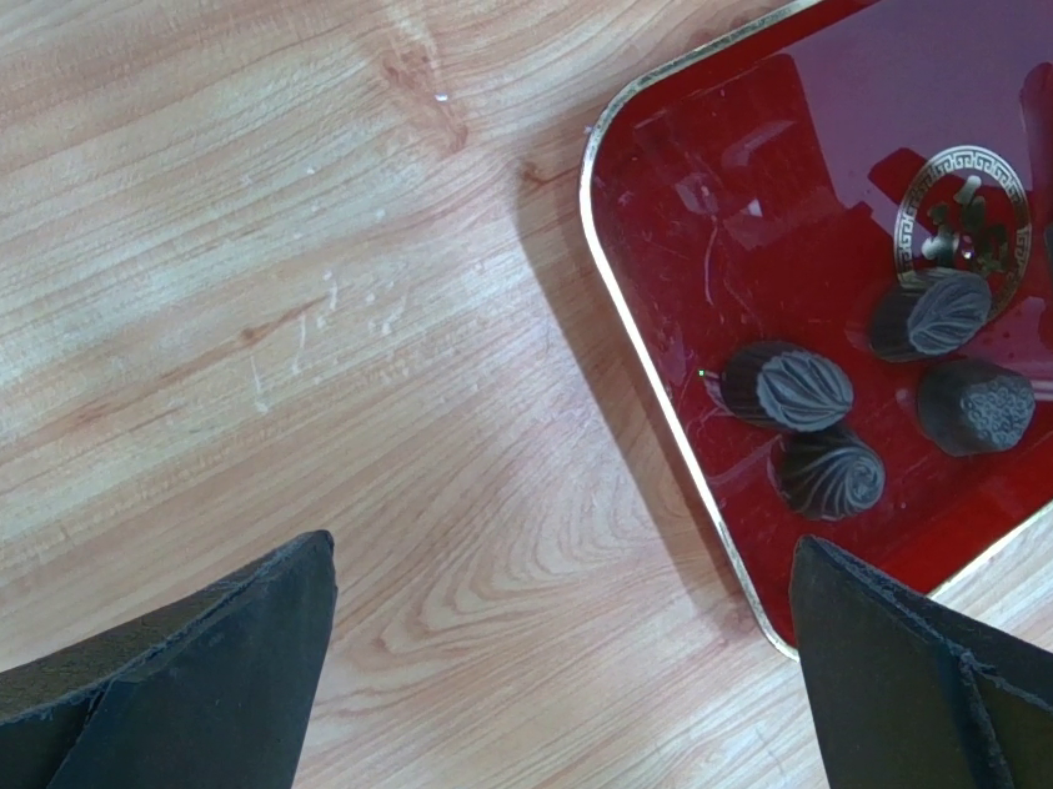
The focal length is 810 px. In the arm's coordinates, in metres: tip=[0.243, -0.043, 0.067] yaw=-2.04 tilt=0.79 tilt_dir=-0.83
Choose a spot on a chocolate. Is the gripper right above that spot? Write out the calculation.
Chocolate: at (973, 397)
Going straight down, the gripper lands at: (480, 497)
Gap right in the image ≈ 0.149 m
Gap up in the image ≈ 0.025 m
Image right, in the arm's axes = (cos(yaw), sin(yaw)) = (cos(-2.04), sin(-2.04)) = (-0.452, -0.892)
Image up, in the arm's axes = (-sin(yaw), cos(yaw)) = (0.892, -0.452)
Move = gap right · image right + gap up · image up = 0.149 · (-0.452, -0.892) + 0.025 · (0.892, -0.452) = (-0.045, -0.144) m
New position = tip + move = (0.243, -0.043) + (-0.045, -0.144) = (0.198, -0.187) m
Distance to move = √((-0.045)² + (-0.144)²) = 0.151 m
Lined up (within 0.02 m)? 0.151 ≥ 0.02, so no
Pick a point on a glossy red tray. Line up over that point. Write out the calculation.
Glossy red tray: at (785, 151)
Going straight down, the gripper lands at: (480, 497)
Gap right in the image ≈ 0.084 m
Gap up in the image ≈ 0.092 m
Image right, in the arm's axes = (cos(yaw), sin(yaw)) = (cos(-2.04), sin(-2.04)) = (-0.452, -0.892)
Image up, in the arm's axes = (-sin(yaw), cos(yaw)) = (0.892, -0.452)
Move = gap right · image right + gap up · image up = 0.084 · (-0.452, -0.892) + 0.092 · (0.892, -0.452) = (0.044, -0.117) m
New position = tip + move = (0.243, -0.043) + (0.044, -0.117) = (0.287, -0.160) m
Distance to move = √(0.044² + (-0.117)²) = 0.125 m
Lined up to begin with (within 0.02 m)? 0.125 ≥ 0.02, so no
